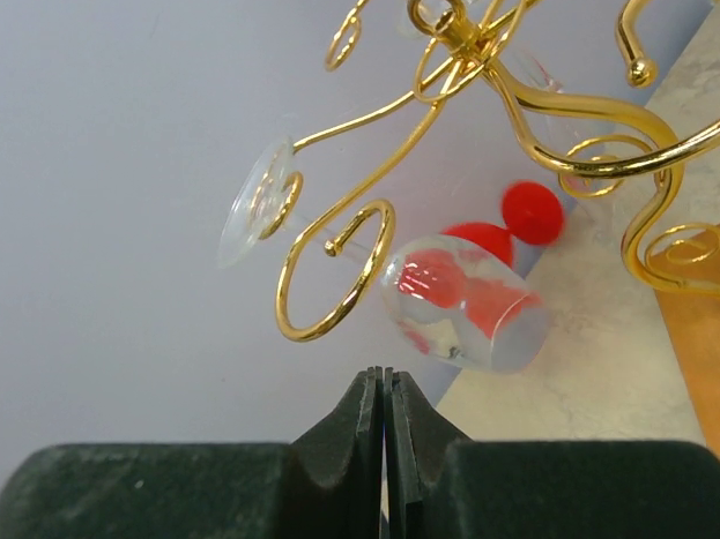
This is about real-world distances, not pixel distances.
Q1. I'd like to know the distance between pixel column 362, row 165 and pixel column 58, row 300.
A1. 29.2 centimeters

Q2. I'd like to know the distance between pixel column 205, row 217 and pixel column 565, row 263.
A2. 35.8 centimeters

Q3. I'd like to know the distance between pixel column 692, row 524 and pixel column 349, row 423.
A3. 7.1 centimeters

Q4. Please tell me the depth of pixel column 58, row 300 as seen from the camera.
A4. 44.2 centimeters

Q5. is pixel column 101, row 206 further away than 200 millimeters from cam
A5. yes

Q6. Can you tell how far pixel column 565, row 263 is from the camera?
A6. 50.9 centimeters

